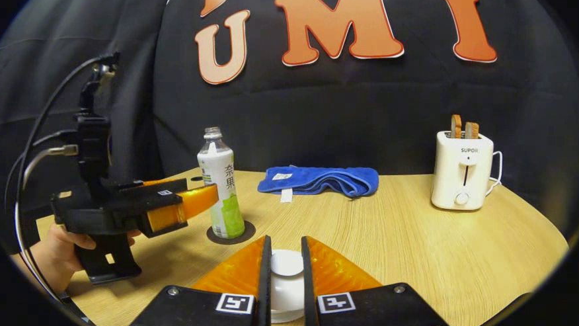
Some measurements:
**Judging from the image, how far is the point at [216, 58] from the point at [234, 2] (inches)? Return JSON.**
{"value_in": 11.3}

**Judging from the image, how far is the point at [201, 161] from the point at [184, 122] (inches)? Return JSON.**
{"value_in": 25.3}

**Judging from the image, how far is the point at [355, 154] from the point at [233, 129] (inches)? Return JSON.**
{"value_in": 16.9}

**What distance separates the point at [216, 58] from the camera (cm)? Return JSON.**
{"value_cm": 67.1}

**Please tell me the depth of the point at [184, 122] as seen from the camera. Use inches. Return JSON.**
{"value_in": 32.3}

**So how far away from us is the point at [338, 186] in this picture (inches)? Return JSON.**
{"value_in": 20.1}

